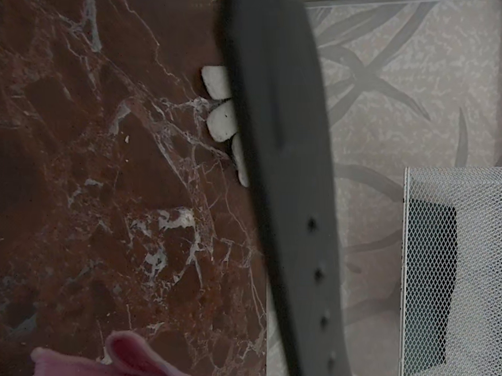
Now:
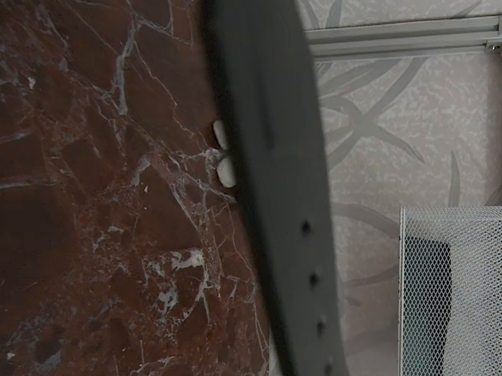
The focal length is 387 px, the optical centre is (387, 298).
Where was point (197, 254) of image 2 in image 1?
[187, 214]
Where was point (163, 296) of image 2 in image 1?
[150, 257]
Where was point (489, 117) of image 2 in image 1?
[500, 71]
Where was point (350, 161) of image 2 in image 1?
[351, 117]
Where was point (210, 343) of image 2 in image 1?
[204, 308]
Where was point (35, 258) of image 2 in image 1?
[0, 212]
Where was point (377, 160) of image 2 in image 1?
[379, 117]
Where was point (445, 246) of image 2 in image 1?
[451, 210]
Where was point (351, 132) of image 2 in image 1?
[352, 85]
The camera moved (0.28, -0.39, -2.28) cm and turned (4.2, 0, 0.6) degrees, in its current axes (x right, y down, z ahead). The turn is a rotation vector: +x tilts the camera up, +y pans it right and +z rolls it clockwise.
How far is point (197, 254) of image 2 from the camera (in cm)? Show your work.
Match in image 1: (187, 214)
Lens distortion: small
Corrected for the turn = (187, 214) rotated by (-4.2, 0, -0.6) degrees = (189, 245)
Parallax in y = 245 - 254 = -9 px, too small to triangulate
Estimated depth ~ 40.7 cm
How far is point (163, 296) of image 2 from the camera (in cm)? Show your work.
Match in image 1: (150, 257)
Lens distortion: small
Corrected for the turn = (150, 257) rotated by (-4.2, 0, -0.6) degrees = (151, 288)
Parallax in x = 151 - 163 = -12 px
Pixels from centre = 151 - 387 = -236 px
Depth = (focal length * move right - pixels from centre * move ahead) / parallax = (387 * 0.28 - (-236) * (-2.28)) / (-12) = (108.36 - 538.08) / (-12) = -429.72 / (-12) = 35.8 cm
